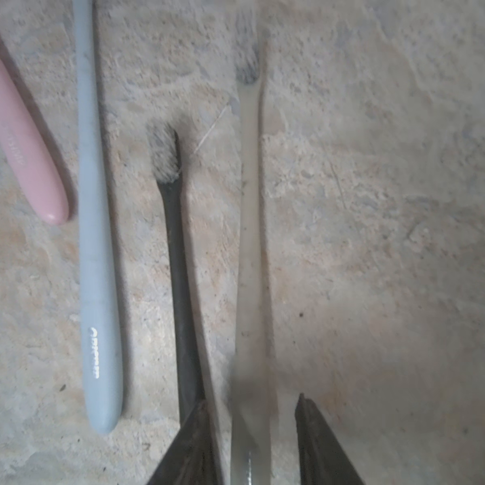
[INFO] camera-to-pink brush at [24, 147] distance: 114 millimeters.
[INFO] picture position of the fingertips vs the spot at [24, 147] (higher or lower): Lower.
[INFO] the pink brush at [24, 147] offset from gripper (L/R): 97 millimeters to the left.
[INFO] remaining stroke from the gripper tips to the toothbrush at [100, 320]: 26 millimeters.
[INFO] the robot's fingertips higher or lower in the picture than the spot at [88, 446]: Higher.
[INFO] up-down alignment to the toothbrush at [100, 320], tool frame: 16 millimeters up.
